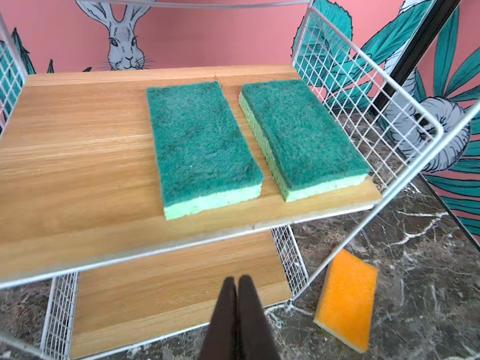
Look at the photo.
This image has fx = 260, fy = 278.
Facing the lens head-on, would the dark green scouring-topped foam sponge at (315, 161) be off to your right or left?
left
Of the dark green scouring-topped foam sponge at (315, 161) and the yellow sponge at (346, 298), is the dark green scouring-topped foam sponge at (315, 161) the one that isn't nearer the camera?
no
